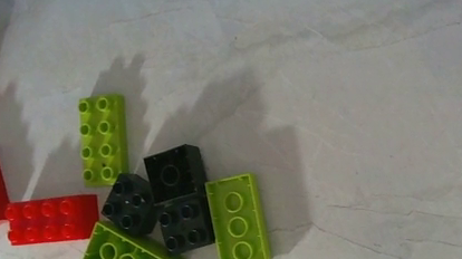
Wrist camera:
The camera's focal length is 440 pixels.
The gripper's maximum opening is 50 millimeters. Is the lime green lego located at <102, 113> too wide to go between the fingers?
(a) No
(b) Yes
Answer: a
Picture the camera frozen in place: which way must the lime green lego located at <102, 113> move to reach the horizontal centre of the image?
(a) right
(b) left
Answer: a
